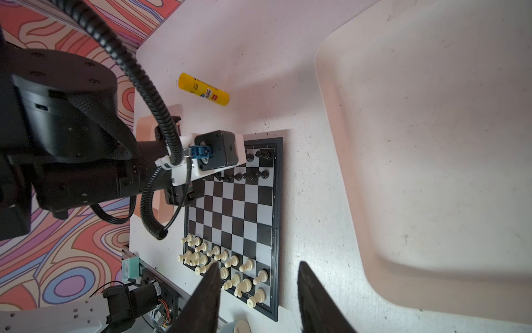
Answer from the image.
Sighting down the gripper, is the black chessman at (263, 154) within 4.1 centimetres of that line?
Answer:
yep
How far do you have to raise or lower the gripper, in its own frame, to point straight at the white tray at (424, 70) (cm)? Leave out the unit. Count down as positive.
Answer:
-8.4
Does pointing the jaws straight at the yellow glue stick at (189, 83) require an upward or a downward shift in the gripper camera image?
Answer:
up
How far are you from the board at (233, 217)? Measure from the fingertips. (Unit: cm) Leave out the unit.
Answer:
23.9
What's the depth to the white tray (cm)? Leave out the unit.
Answer:
19.3
left or right of the jaws: the white tray
Answer:
right
